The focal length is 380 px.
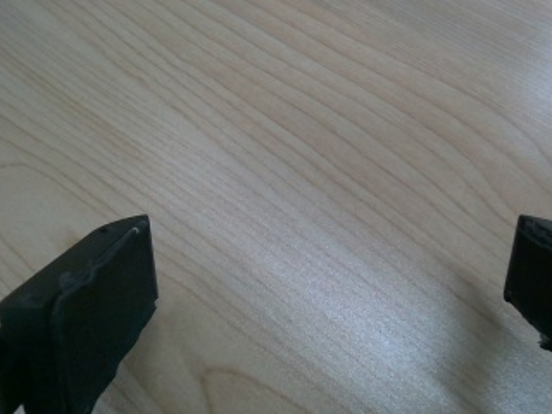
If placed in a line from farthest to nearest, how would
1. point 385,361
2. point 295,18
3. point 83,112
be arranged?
1. point 295,18
2. point 83,112
3. point 385,361

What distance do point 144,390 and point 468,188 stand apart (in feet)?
0.370

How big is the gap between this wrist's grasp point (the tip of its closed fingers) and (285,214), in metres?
0.014

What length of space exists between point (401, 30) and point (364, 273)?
0.113m

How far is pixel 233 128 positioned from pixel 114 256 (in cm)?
7.6

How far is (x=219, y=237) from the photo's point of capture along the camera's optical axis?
0.116 m

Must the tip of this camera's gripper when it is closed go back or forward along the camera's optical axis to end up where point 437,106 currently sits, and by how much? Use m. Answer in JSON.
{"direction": "forward", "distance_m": 0.026}

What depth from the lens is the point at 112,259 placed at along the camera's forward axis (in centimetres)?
7.2

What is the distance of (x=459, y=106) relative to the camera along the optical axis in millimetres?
138

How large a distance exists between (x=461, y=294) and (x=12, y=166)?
149mm

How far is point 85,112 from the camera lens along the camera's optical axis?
14.2cm

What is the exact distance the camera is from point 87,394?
0.212ft

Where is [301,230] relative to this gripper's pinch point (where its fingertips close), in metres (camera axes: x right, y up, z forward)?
(-0.007, -0.001, 0.004)

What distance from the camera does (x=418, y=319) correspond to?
0.332 ft

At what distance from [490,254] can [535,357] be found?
0.097 feet

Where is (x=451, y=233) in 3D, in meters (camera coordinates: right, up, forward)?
(0.054, -0.008, 0.113)

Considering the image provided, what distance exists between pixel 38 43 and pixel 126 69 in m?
0.043

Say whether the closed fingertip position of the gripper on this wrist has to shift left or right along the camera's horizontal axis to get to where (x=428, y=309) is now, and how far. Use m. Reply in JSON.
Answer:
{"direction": "right", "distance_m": 0.028}

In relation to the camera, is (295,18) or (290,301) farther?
(295,18)

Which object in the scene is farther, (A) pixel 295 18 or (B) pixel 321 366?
(A) pixel 295 18

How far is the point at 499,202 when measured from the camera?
11.7 centimetres

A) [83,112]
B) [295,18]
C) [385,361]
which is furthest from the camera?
[295,18]

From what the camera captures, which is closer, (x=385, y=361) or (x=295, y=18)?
(x=385, y=361)

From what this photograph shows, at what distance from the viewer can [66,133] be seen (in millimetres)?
137

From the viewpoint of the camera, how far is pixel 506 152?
0.127m

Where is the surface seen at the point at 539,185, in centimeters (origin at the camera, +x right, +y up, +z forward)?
(8.8, 0.7, 12.0)

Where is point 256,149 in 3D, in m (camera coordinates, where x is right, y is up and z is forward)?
(-0.007, 0.020, 0.131)
